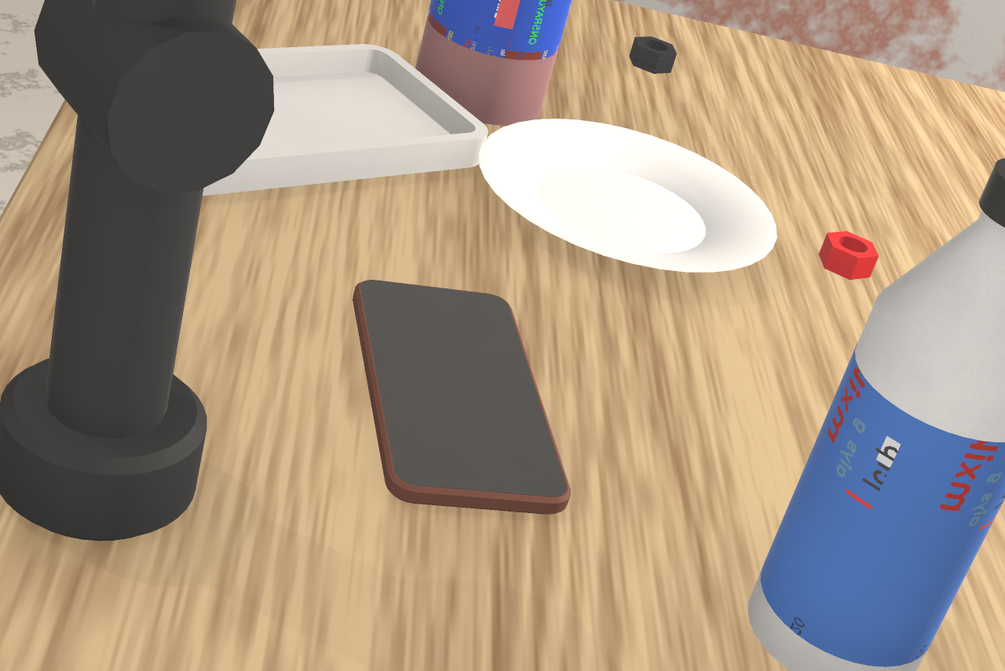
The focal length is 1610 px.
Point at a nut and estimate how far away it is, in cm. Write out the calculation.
Location: (652, 55)
Edges: (631, 47), (673, 62)
Size in pixels = sqrt((673 - 631)^2 + (62 - 47)^2) = 45 px
Physical size ≈ 2.9 cm
Depth = focal length * physical size / size in pixels = 1610 * 2.9 / 45 = 103.8 cm
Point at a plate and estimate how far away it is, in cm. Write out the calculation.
Location: (627, 195)
Edges: (479, 153), (776, 238)
Size in pixels = sqrt((776 - 479)^2 + (238 - 153)^2) = 309 px
Physical size ≈ 15.9 cm
Depth = focal length * physical size / size in pixels = 1610 * 15.9 / 309 = 82.8 cm
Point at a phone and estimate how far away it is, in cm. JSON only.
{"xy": [456, 401], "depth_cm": 64.3}
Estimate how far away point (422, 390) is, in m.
0.643
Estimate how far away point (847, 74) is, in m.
1.118
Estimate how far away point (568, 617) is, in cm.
56.1
